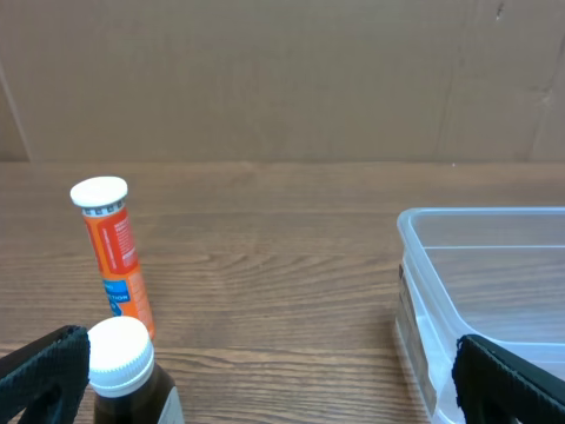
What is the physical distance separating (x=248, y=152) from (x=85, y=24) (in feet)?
0.951

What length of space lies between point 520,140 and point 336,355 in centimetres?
50.3

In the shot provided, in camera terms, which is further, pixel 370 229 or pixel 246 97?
pixel 246 97

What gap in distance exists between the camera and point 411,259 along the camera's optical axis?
0.240 metres

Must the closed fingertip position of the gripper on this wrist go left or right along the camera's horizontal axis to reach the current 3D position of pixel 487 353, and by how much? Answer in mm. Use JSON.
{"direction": "right", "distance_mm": 48}

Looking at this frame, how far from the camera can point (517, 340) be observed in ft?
1.004

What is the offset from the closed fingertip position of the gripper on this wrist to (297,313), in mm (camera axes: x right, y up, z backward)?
(16, -54, -236)

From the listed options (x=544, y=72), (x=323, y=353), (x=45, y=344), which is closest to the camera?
(x=45, y=344)

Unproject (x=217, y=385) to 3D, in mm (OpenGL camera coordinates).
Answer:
(-47, -124, -270)

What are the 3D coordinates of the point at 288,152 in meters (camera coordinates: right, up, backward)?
(0.010, 0.094, -0.611)

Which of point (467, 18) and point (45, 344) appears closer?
point (45, 344)

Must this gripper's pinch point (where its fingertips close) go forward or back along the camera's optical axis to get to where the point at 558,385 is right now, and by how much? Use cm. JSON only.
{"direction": "back", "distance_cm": 2.6}

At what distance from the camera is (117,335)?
0.169m

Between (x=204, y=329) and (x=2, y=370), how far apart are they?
0.844 feet

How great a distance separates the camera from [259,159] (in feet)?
2.025

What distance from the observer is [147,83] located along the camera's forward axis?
557mm

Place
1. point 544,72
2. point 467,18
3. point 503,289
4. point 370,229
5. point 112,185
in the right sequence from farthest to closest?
1. point 544,72
2. point 467,18
3. point 370,229
4. point 503,289
5. point 112,185

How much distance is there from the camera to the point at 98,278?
369mm

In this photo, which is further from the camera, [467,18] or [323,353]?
[467,18]

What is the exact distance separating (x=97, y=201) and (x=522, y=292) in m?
0.366

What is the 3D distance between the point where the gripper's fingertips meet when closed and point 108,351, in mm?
100

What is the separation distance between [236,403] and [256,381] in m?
0.022

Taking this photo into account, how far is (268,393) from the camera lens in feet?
0.867

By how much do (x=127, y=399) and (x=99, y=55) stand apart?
522mm

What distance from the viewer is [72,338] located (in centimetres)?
8.6

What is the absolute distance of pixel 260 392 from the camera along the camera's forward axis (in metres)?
0.265

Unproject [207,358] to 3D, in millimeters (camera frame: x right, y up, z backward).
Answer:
(-57, -112, -290)
